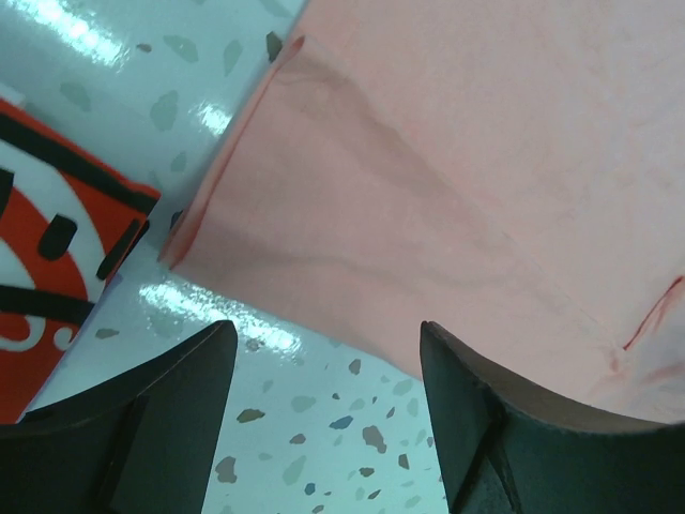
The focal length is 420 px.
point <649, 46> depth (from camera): 29.0 centimeters
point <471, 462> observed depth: 8.9 centimeters
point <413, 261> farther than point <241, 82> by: 7.0 centimeters
